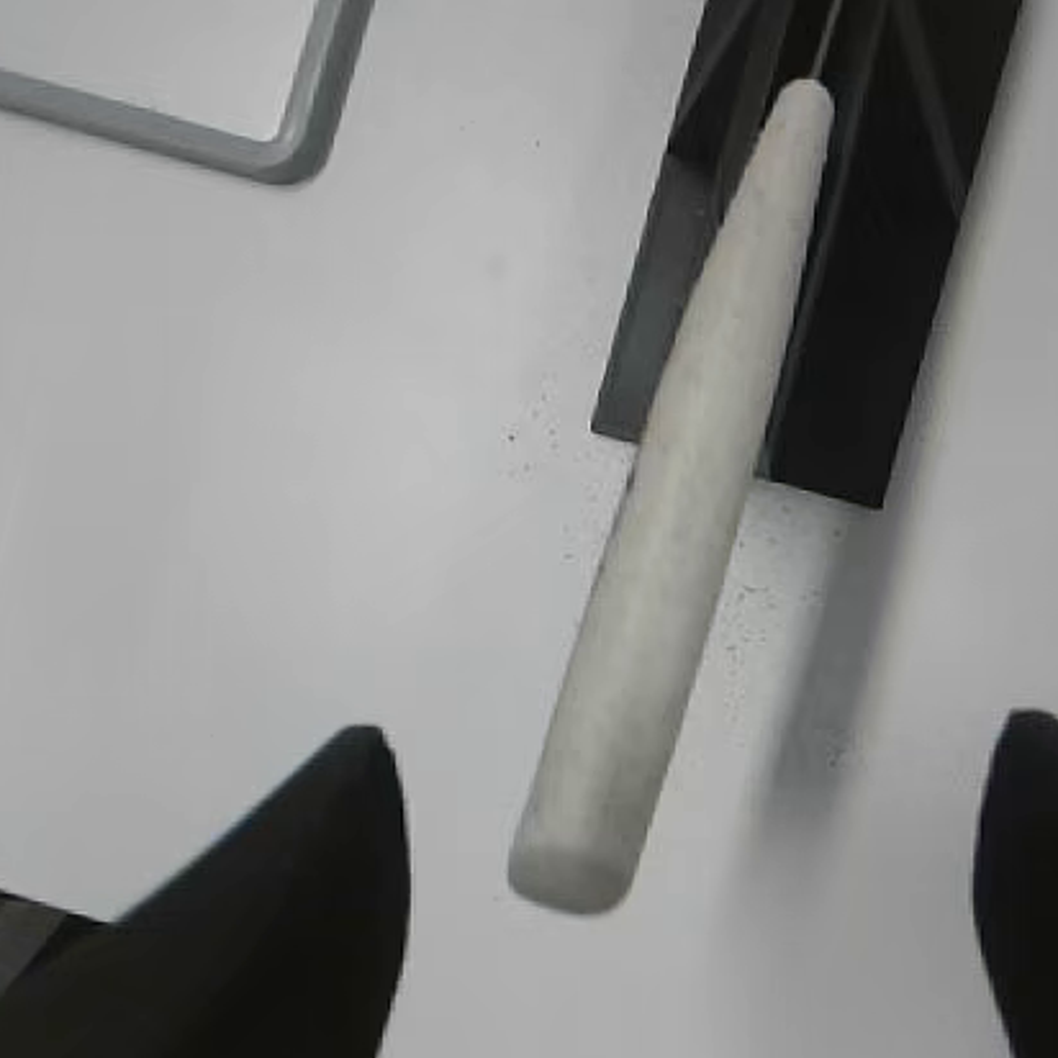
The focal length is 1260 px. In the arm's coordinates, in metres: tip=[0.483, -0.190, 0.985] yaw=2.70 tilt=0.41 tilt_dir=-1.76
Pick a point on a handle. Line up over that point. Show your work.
Handle: pixel (609, 745)
Spot straight below the gripper: (769, 635)
Error right in the picture ~ -0.016 m
Error up in the picture ~ -0.001 m
Picture right, in the arm's axes = (cos(yaw), sin(yaw)) = (cos(2.70), sin(2.70)) = (-0.904, 0.427)
Picture up, in the arm's axes = (-sin(yaw), cos(yaw)) = (-0.427, -0.904)
Move = error right * picture right + error up * picture up = -0.016 * (-0.904, 0.427) + (-0.001) * (-0.427, -0.904) = (0.015, -0.006) m
Goal = tip + move = (0.483, -0.190) + (0.015, -0.006) = (0.498, -0.196) m
Length of the move = sqrt(0.015**2 + (-0.006)**2) = 0.016 m
Already lined up (within 0.02 m)? 0.016 < 0.02, so yes
